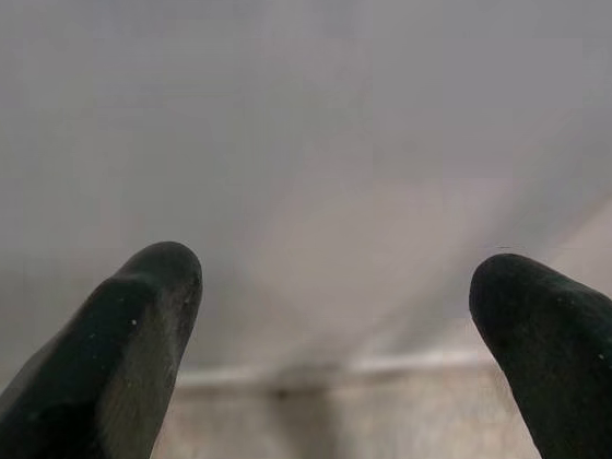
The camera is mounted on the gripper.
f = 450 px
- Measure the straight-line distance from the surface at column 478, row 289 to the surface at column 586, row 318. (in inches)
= 1.2
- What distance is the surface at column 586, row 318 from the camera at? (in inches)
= 2.7
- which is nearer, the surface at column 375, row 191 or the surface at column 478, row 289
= surface at column 478, row 289
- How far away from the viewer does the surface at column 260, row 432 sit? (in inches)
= 26.2
